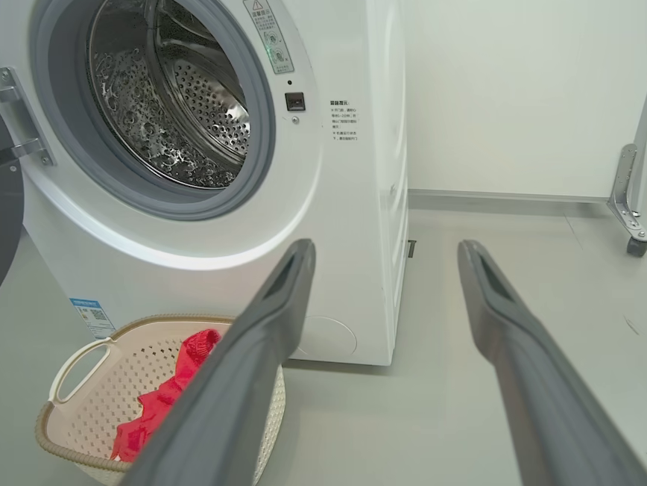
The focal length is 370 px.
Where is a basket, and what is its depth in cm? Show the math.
Pixel: (78, 419)
Edges: (65, 459), (167, 316)
Apparent span = sqrt((167 - 65)^2 + (459 - 316)^2) = 176 px
True span ≈ 21.8 cm
Distance from the camera = focal length * true span / apparent span = 370 * 21.8 / 176 = 45.8 cm
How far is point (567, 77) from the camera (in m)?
0.831
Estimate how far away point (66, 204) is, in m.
0.528
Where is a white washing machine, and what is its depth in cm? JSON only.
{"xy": [188, 70], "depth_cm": 75.6}
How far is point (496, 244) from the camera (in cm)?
93.7
